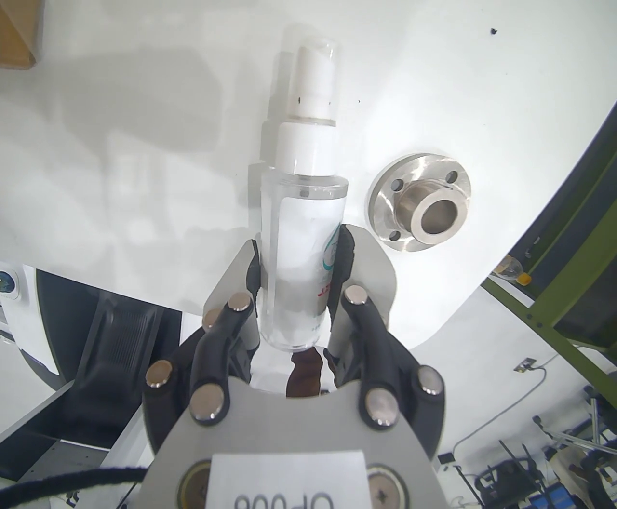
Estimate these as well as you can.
the depth at the steel flange at (420, 207)?
=> 11 centimetres
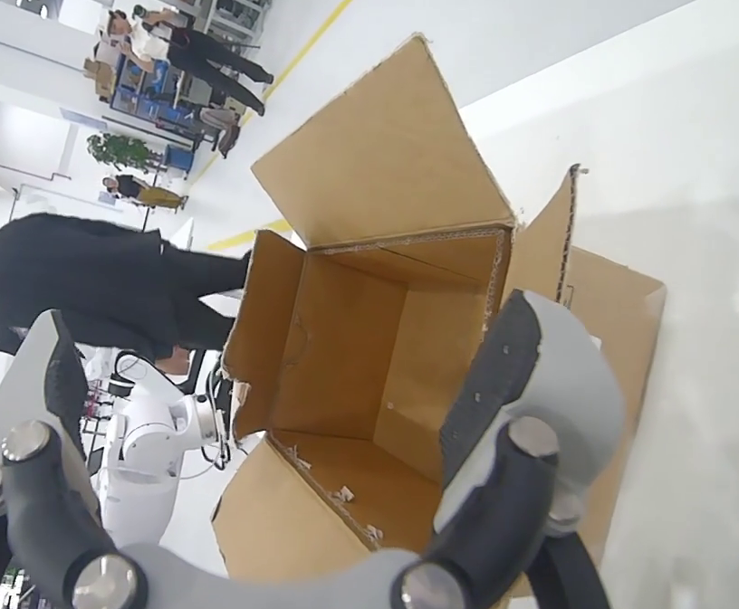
the depth at the point at (71, 88)?
=> 396 centimetres
